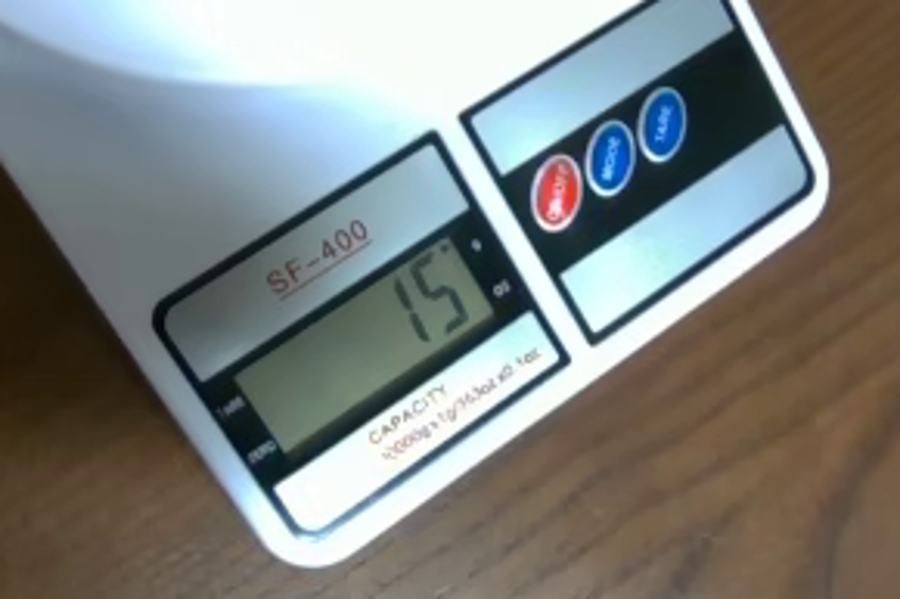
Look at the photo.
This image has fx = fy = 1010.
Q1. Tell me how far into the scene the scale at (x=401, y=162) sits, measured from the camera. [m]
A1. 0.200 meters

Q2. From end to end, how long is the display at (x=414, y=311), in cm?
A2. 5.1 centimeters

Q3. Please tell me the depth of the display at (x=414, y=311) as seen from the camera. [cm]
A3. 20.4 centimeters

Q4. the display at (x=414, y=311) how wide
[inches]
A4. 0.7 inches

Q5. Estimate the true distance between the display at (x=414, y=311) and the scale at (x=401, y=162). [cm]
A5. 3.0 centimeters

